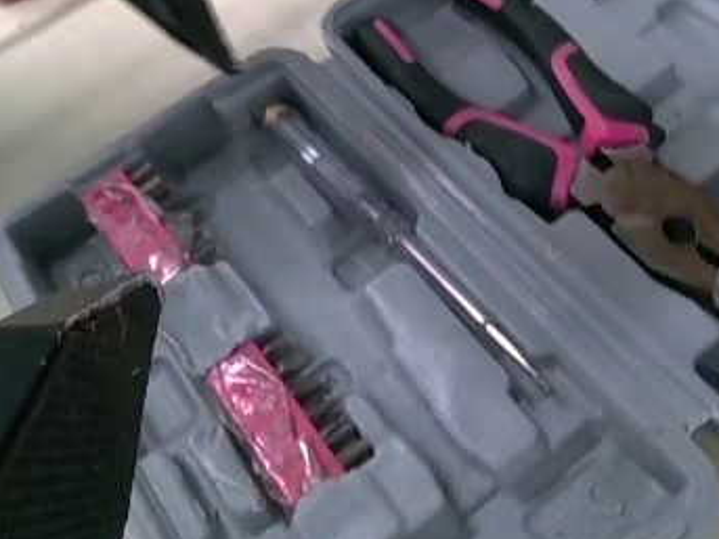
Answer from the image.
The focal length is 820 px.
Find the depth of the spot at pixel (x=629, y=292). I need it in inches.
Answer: About 8.6 inches.
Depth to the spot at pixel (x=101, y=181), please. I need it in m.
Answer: About 0.272 metres.
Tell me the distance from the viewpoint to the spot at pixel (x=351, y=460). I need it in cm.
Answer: About 21.2 centimetres.
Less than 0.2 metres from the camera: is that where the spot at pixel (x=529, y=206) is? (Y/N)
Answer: N.
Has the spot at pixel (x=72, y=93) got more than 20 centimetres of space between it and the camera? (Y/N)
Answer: Y.
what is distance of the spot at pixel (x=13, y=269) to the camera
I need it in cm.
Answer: About 26.0 centimetres.
